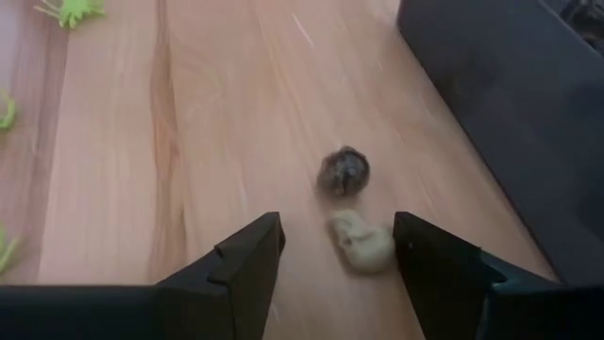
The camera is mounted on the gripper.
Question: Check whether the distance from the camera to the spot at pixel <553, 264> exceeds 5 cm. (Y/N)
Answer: Y

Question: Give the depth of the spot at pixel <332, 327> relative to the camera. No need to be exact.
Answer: roughly 10 cm

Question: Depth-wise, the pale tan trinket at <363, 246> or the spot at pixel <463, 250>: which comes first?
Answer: the spot at pixel <463, 250>

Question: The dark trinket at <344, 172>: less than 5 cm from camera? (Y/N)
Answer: N

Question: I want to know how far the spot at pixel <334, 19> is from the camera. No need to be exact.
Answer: roughly 16 cm

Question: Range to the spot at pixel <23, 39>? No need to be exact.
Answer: roughly 14 cm

